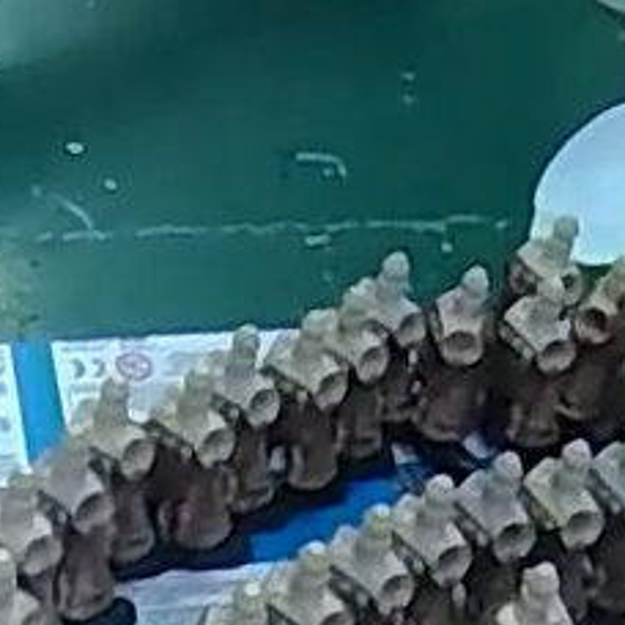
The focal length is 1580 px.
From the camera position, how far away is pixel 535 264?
451mm

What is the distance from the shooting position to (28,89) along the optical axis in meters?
0.588

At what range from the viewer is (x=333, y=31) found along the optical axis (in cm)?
64.0

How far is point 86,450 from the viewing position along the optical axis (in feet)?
1.185

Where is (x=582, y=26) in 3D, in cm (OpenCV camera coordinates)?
(11.2, -11.9, 66.7)

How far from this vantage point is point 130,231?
51.3cm

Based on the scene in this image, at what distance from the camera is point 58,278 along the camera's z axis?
0.491 m

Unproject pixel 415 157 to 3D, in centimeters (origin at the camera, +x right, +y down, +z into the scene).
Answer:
(3.7, -5.6, 57.8)

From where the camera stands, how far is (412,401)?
0.440 meters

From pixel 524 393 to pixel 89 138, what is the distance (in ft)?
0.648

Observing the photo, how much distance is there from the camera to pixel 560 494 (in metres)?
0.389

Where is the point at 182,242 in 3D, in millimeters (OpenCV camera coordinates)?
(-42, -23, 510)

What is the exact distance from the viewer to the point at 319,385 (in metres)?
0.408
